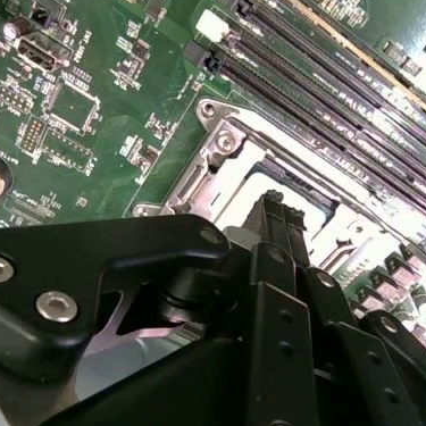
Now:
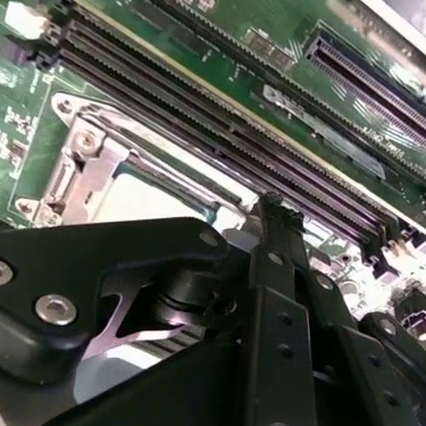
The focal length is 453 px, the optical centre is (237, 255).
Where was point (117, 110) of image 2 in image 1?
[257, 114]
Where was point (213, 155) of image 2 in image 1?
[340, 154]
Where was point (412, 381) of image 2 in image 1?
on the gripper
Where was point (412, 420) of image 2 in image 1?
on the gripper
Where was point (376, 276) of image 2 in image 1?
out of view
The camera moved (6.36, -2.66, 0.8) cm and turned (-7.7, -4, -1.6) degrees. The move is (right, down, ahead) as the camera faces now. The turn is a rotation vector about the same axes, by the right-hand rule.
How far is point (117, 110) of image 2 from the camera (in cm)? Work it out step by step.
Same point in image 1: (257, 114)
Lens distortion: small
With the camera's turn undone = (257, 114) rotated by (7.7, 4, 1.6) degrees = (296, 44)
Parallax in x = 296 − 117 = 179 px
Pixels from centre = 296 − 237 = 59 px
Depth = (focal length × move right − pixels from centre × move ahead) ÷ parallax = (453 × 6.36 − 59 × 0.8) ÷ 179 = (2881.08 − 47.2) ÷ 179 = 2833.88 ÷ 179 = 15.8 cm
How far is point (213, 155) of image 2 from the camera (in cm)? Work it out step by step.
Same point in image 1: (340, 154)
Lens distortion: small
With the camera's turn undone = (340, 154) rotated by (7.7, 4, 1.6) degrees = (383, 89)
Parallax in x = 383 − 213 = 170 px
Pixels from centre = 383 − 237 = 146 px
Depth = (focal length × move right − pixels from centre × move ahead) ÷ parallax = (453 × 6.36 − 146 × 0.8) ÷ 170 = (2881.08 − 116.8) ÷ 170 = 2764.28 ÷ 170 = 16.3 cm
